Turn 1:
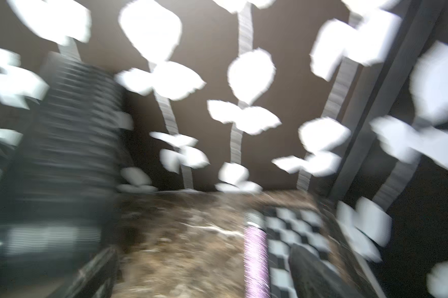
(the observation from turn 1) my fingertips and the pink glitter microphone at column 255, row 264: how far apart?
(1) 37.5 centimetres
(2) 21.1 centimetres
1
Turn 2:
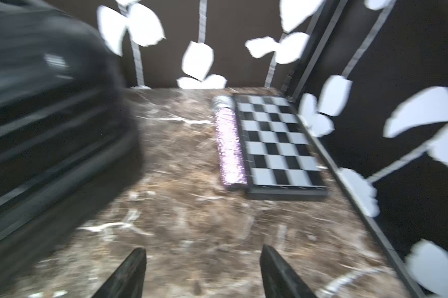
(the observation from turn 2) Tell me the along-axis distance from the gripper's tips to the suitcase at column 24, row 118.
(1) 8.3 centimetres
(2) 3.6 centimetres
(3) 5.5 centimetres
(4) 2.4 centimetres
1
